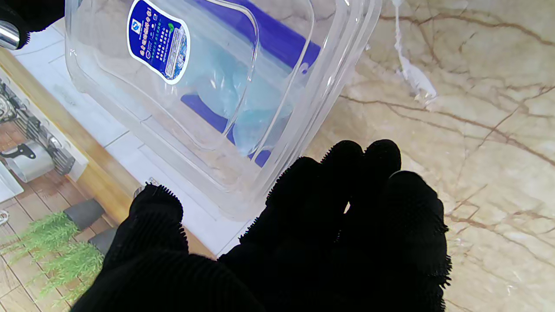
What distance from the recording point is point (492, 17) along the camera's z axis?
132mm

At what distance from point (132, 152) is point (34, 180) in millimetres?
174

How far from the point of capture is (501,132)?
159 mm

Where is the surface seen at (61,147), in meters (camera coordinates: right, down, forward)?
(-0.446, -0.035, 0.498)

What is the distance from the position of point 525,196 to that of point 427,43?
5.26 inches

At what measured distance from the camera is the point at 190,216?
0.48 m

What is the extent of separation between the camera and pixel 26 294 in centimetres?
33.4

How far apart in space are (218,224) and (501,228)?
0.42 meters

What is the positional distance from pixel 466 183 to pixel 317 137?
0.14m

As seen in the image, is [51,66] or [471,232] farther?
[51,66]

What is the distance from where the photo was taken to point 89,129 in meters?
0.54

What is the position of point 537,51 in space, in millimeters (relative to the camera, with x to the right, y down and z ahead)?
(147, -62, 128)

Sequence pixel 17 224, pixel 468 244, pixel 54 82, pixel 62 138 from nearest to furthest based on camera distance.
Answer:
pixel 468 244
pixel 17 224
pixel 62 138
pixel 54 82

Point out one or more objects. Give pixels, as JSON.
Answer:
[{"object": "film", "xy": [243, 104]}]

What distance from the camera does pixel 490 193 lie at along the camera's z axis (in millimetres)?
186

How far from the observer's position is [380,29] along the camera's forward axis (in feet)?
0.56

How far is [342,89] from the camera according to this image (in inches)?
8.50

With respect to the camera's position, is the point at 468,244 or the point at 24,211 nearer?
the point at 468,244
